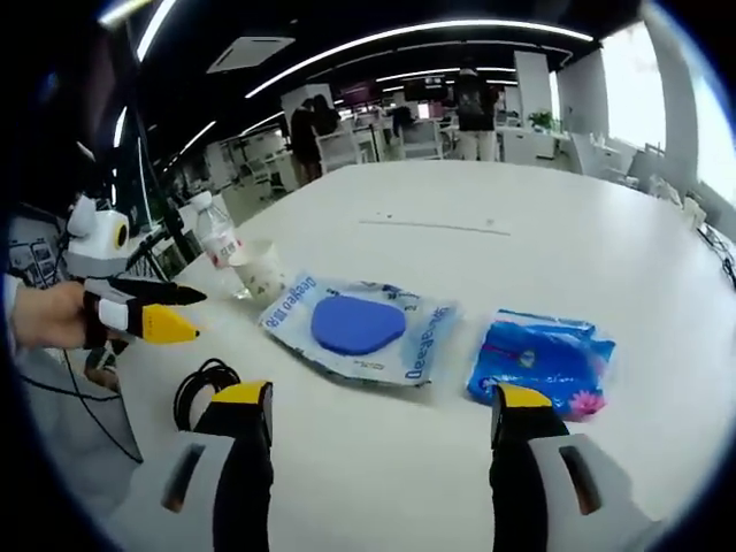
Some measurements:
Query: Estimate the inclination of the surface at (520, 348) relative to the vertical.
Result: 26 degrees
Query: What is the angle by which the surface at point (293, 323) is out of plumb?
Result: 81 degrees
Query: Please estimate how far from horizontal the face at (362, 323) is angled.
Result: 1 degree
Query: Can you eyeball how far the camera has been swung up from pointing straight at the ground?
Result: 55 degrees
